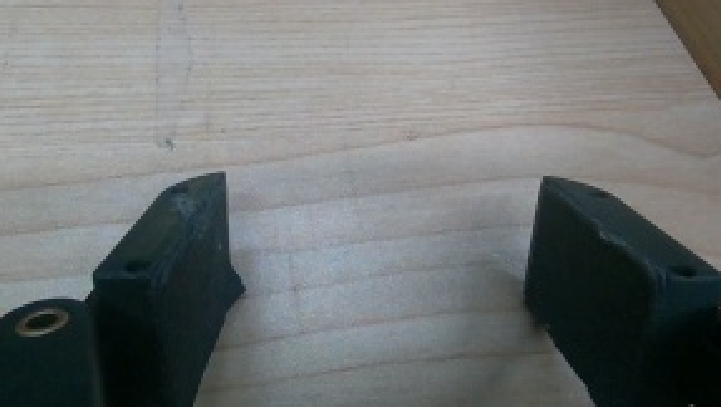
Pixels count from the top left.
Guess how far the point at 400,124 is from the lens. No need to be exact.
Around 125 mm.
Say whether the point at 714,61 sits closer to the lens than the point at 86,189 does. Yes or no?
no
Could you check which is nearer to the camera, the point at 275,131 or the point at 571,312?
The point at 571,312 is closer.
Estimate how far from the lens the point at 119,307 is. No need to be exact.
Depth: 63 mm.
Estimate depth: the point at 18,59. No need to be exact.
Its depth is about 129 mm.
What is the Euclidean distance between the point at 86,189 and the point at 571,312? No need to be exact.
Best guess: 96 mm.
